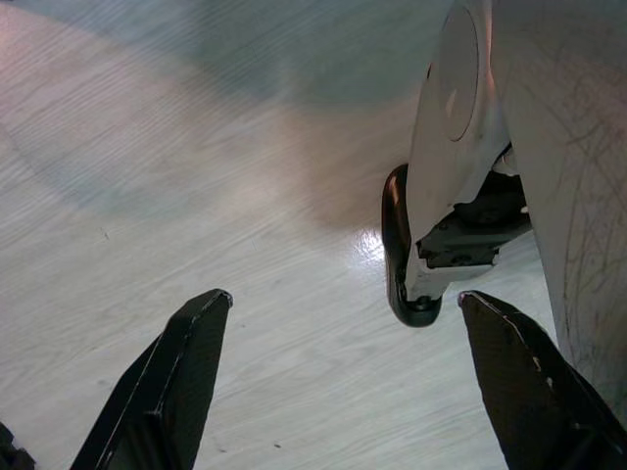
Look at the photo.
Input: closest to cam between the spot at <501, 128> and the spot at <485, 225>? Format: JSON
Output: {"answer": "spot at <501, 128>"}
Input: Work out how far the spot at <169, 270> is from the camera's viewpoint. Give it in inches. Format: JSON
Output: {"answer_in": 19.5}
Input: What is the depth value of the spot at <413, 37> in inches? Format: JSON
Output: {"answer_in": 16.8}
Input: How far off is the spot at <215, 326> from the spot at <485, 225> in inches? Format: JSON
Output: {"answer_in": 7.8}
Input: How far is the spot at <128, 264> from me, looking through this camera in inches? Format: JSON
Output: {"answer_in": 19.5}
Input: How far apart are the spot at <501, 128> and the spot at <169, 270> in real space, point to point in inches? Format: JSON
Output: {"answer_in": 16.9}
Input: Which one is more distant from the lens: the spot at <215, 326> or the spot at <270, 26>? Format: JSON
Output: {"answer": "spot at <270, 26>"}
